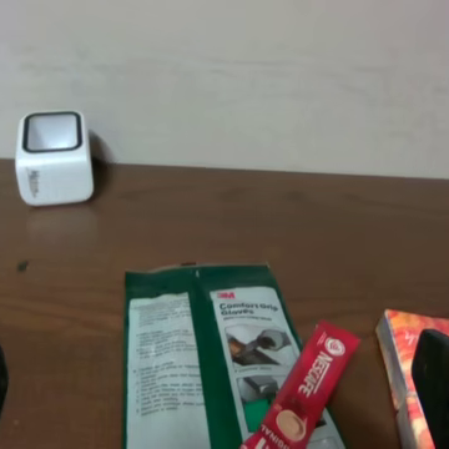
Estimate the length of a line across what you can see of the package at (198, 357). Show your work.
Physical size ≈ 12.6 cm
Endpoints: (125, 357), (297, 357)
Size in pixels = 297 - 125 = 172 px
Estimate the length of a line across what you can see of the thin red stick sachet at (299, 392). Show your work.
Physical size ≈ 2.9 cm
Endpoints: (284, 383), (324, 408)
Size in pixels = √((324 - 284)² + (408 - 383)²) = 47 px
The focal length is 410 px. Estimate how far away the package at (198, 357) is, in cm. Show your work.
Distance from the camera = focal length · physical size / size in pixels = 410 · 12.6 / 172 = 30.0 cm
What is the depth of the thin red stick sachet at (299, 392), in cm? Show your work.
Distance from the camera = focal length · physical size / size in pixels = 410 · 2.9 / 47 = 25.3 cm
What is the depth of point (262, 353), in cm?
29.7
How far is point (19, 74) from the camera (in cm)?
56.8
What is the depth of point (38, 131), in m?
0.510
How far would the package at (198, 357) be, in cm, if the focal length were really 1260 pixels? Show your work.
Distance from the camera = focal length · physical size / size in pixels = 1260 · 12.6 / 172 = 92.3 cm
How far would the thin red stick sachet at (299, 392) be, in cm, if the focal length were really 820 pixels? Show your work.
Distance from the camera = focal length · physical size / size in pixels = 820 · 2.9 / 47 = 50.6 cm
